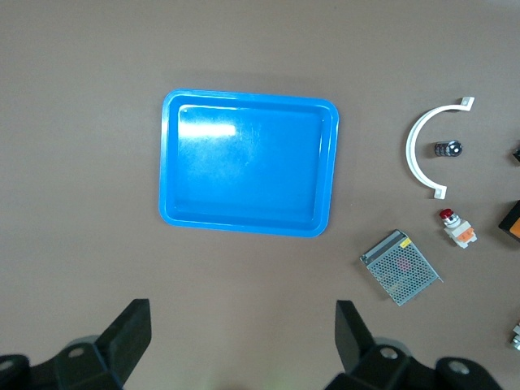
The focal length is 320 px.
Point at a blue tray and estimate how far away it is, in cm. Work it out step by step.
Position in the image: (248, 158)
Opposite edges: (161, 155), (333, 169)
Apparent span = √((333 − 161)² + (169 − 155)²) = 173 px
Physical span ≈ 33.3 cm
Distance from the camera = focal length × physical span ÷ apparent span = 320 × 33.3 ÷ 173 = 61.6 cm
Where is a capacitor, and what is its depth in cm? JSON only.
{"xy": [444, 148], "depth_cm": 58.3}
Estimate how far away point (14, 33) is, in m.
0.608
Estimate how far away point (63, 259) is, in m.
0.669
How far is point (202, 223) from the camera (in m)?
0.627
